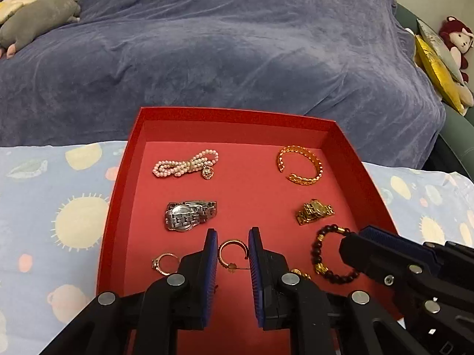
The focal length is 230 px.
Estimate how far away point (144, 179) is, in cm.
22.4
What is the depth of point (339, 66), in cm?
66.0
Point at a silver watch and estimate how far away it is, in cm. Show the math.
Position in the image: (181, 215)
Endpoints: (190, 201), (191, 228)
Size in pixels = √((191 - 190)² + (228 - 201)²) = 27 px
True size ≈ 2.4 cm
Depth = focal length · true size / size in pixels = 230 · 2.4 / 27 = 20.4 cm
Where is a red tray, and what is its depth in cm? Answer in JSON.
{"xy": [252, 194], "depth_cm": 23.7}
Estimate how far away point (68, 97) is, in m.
0.54
